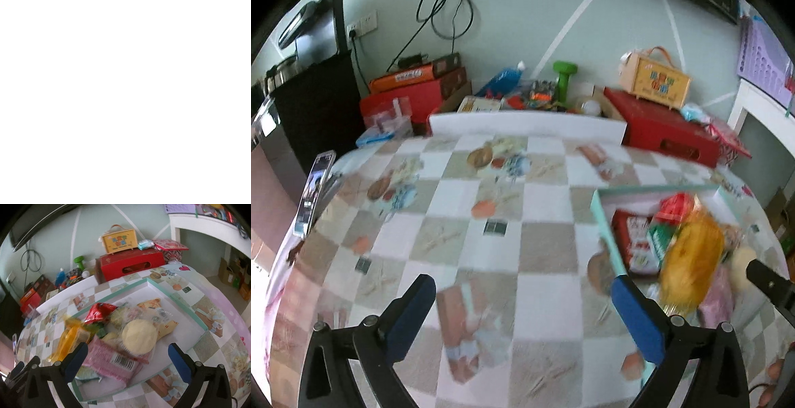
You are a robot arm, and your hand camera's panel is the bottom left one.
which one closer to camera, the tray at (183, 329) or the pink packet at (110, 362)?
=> pink packet
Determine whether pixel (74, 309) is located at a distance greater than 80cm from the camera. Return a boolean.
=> false
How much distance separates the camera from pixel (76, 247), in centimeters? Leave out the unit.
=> 46.7
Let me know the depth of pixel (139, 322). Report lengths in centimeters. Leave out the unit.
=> 14.8
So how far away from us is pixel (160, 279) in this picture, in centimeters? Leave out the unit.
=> 30.8
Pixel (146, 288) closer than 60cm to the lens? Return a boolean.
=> true
